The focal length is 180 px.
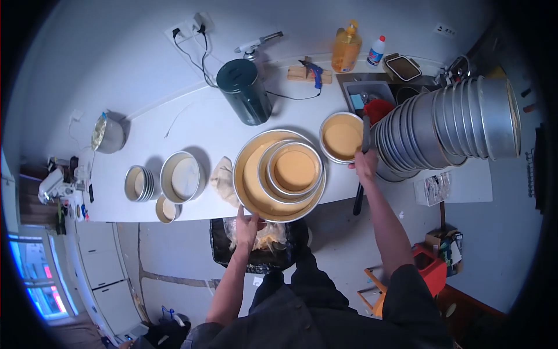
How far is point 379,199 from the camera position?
0.38 meters

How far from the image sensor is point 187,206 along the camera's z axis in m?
0.72

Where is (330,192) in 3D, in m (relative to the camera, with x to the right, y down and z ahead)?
(0.210, 0.085, 0.652)

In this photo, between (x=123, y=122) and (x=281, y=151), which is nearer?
(x=281, y=151)

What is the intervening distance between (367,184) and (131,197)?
95.2cm

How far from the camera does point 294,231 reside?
82.9cm

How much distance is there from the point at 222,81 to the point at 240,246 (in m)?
0.49

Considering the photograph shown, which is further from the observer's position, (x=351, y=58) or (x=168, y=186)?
(x=168, y=186)

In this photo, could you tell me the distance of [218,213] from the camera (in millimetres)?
783

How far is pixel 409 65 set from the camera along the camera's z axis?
23.52 inches

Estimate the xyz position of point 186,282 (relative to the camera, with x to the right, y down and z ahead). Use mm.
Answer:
(-905, 1158, 1414)

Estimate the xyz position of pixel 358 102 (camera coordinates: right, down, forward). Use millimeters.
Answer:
(393, -313, 726)

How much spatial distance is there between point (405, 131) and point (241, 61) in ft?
1.70

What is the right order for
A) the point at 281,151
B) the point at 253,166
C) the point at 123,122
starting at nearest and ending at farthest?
the point at 281,151, the point at 253,166, the point at 123,122

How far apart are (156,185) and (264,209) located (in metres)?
0.52

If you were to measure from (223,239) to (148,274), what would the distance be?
147.5 centimetres

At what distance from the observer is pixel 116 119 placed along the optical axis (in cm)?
70.3

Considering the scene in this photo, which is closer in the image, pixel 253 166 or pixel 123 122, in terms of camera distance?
pixel 253 166

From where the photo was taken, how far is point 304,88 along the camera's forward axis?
2.332 feet

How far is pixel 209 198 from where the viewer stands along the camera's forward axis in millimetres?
743

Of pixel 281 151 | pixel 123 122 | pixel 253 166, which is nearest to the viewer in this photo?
pixel 281 151

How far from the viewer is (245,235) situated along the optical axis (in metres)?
0.48

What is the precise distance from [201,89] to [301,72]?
1.626 feet
